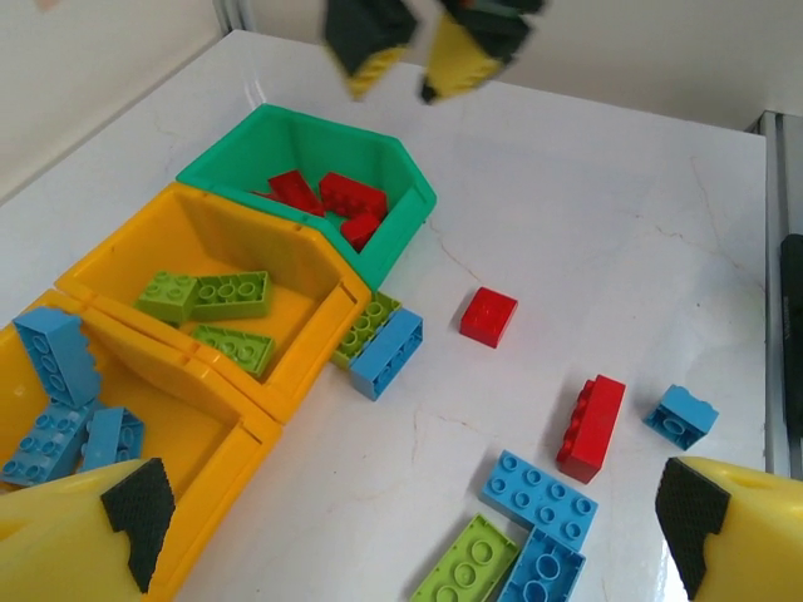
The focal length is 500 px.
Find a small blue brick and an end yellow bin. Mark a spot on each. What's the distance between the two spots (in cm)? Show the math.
Small blue brick: pixel (372, 370), depth ≈ 33.7 cm
End yellow bin: pixel (193, 232), depth ≈ 41.2 cm
Difference in the image plane ≈ 18.6 cm
Depth difference = 41.2 - 33.7 = 7.5 cm
Total distance = √(difference in the image plane² + depth difference²) = √(18.6² + 7.5²) = 20.1 cm
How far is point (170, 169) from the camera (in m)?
0.522
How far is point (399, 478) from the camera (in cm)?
32.3
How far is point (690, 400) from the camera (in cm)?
31.9
